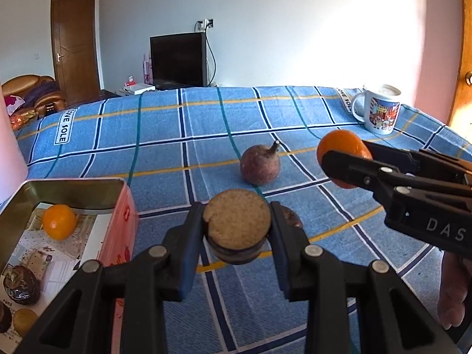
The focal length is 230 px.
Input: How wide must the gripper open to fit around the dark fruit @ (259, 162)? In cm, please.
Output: ~4.6 centimetres
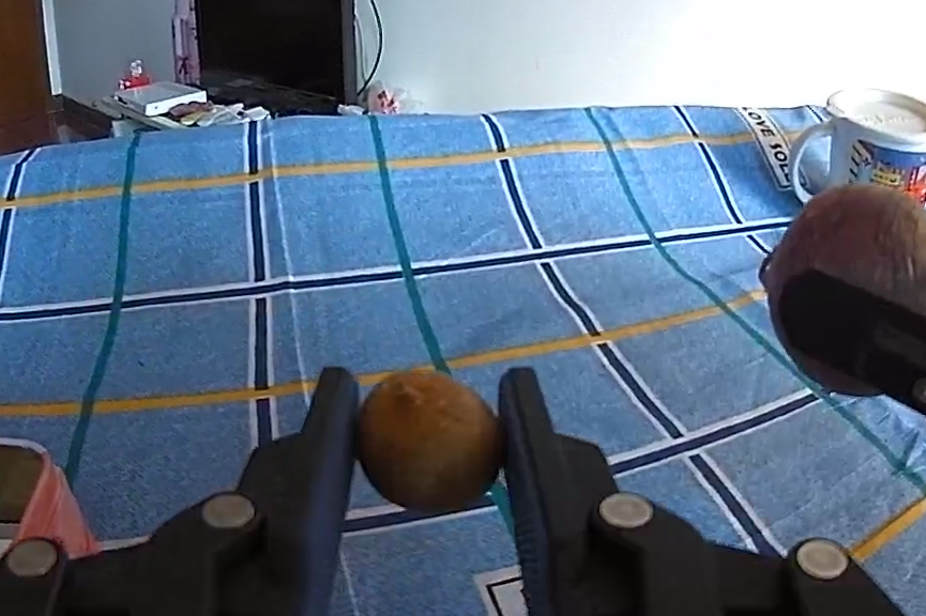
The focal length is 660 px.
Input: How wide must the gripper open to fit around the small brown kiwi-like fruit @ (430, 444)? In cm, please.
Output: ~2.6 centimetres
